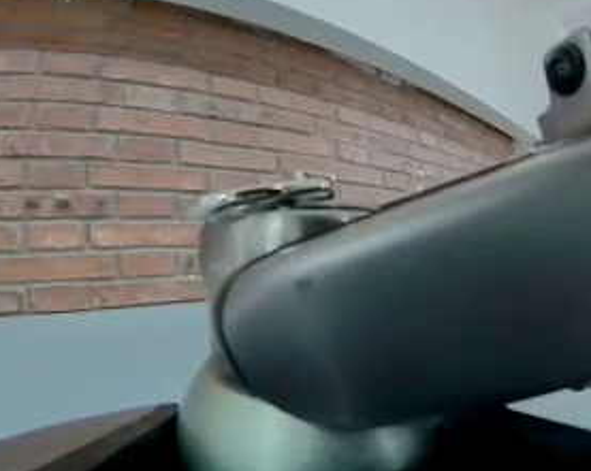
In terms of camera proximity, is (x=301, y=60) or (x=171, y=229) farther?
(x=301, y=60)

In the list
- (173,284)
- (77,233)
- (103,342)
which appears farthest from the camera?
(173,284)

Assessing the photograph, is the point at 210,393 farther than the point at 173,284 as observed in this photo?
No

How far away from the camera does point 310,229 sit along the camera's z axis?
0.267ft

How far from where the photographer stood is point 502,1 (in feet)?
3.934

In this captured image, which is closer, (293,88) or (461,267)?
(461,267)

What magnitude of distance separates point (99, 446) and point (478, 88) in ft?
4.265

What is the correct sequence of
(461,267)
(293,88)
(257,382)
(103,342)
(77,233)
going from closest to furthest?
(461,267)
(257,382)
(103,342)
(77,233)
(293,88)

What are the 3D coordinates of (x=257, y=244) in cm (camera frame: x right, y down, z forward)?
(-1.0, 0.2, 8.3)

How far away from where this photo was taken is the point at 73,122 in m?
0.542

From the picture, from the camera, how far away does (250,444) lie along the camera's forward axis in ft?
0.263

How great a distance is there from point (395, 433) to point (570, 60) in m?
0.134

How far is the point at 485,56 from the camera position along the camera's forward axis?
104.5 cm

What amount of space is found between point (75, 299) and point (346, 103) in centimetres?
79.9

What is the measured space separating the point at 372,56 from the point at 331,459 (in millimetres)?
939

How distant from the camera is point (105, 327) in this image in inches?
18.08

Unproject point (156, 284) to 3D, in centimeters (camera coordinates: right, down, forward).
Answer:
(-27.4, 9.4, 61.2)

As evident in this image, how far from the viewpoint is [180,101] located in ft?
2.117

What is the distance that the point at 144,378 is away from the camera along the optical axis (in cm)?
29.3

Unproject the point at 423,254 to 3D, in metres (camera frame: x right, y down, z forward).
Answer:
(0.016, 0.002, 0.038)

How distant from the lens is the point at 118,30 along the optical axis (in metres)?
0.577

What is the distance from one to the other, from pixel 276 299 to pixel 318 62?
0.888 meters

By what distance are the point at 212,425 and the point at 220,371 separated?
0.055 ft
